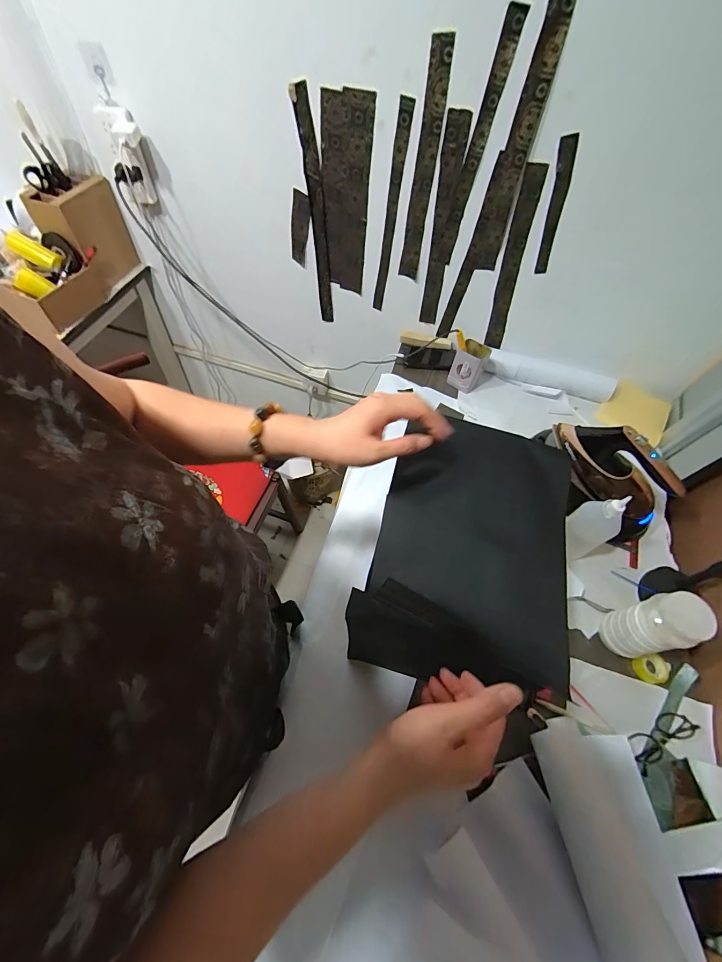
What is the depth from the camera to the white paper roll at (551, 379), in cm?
102.8
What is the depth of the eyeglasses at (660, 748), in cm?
62.2
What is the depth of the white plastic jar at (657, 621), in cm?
64.2
